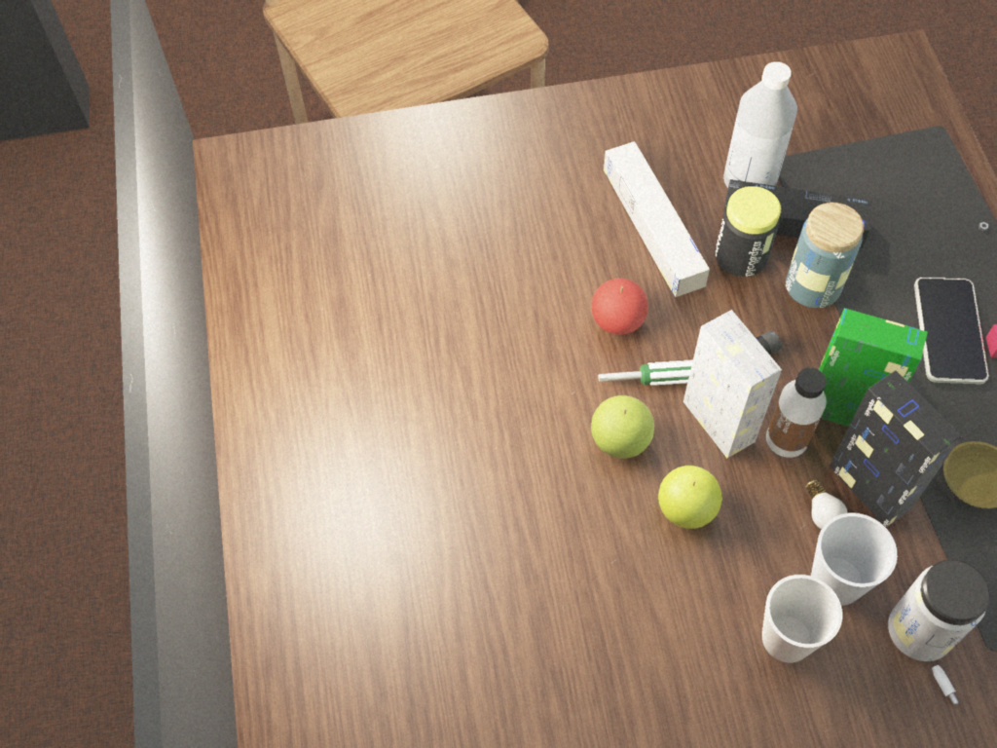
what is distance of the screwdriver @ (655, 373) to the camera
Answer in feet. 4.6 ft
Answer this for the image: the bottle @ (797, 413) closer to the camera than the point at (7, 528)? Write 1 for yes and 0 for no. 1
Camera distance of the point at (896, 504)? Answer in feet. 4.2 ft
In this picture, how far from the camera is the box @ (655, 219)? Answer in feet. 4.9 ft
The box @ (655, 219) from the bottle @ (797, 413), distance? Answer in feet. 1.1 ft
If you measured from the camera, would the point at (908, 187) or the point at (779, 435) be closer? the point at (779, 435)
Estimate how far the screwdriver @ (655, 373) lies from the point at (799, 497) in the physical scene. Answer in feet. 0.7 ft
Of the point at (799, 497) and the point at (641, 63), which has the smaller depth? the point at (799, 497)
